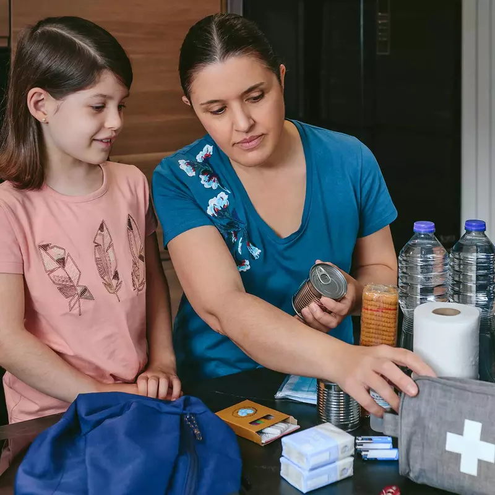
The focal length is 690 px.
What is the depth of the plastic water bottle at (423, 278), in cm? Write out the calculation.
Edges: (412, 235), (412, 349)
True size ≈ 20.5 cm
Size in the image = 349 - 235 = 114 px
Distance from the camera = focal length * true size / size in the image = 690 * 20.5 / 114 = 124.1 cm
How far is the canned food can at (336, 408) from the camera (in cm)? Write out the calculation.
Edges: (317, 379), (356, 428)
True size ≈ 9.1 cm
Size in the image = sqrt((356 - 317)^2 + (428 - 379)^2) = 63 px
Distance from the camera = focal length * true size / size in the image = 690 * 9.1 / 63 = 99.7 cm
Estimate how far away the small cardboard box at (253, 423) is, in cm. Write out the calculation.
Edges: (216, 412), (299, 426)
True size ≈ 12.6 cm
Size in the image = sqrt((299 - 216)^2 + (426 - 412)^2) = 84 px
Distance from the camera = focal length * true size / size in the image = 690 * 12.6 / 84 = 103.5 cm
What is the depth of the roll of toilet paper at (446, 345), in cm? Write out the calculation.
Edges: (446, 302), (446, 377)
True size ≈ 9.7 cm
Size in the image = 377 - 302 = 75 px
Distance from the camera = focal length * true size / size in the image = 690 * 9.7 / 75 = 89.2 cm
